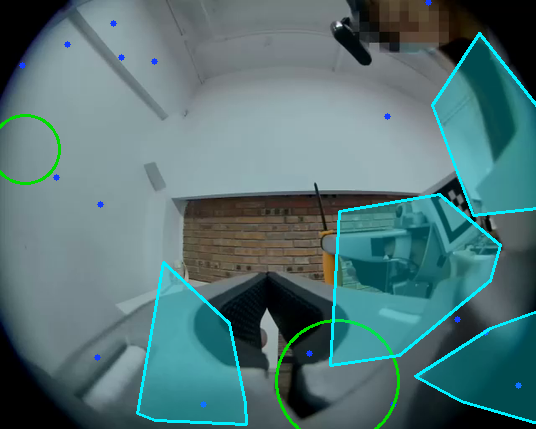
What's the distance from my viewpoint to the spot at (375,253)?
Looks like 10.8 cm.
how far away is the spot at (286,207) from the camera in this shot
Maybe 92.7 cm.
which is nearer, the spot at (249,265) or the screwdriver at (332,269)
It looks like the screwdriver at (332,269) is nearer.
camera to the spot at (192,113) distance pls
Maybe 100.7 cm.
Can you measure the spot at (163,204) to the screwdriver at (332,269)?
About 111.2 cm apart.
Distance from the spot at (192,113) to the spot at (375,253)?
My estimate is 167.5 cm.
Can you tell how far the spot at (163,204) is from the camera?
Roughly 80.9 cm.
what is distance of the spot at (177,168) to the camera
90.0 cm, roughly.
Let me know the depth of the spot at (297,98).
91.8 cm, roughly.
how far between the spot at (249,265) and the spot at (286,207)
It comes to 50.5 cm.
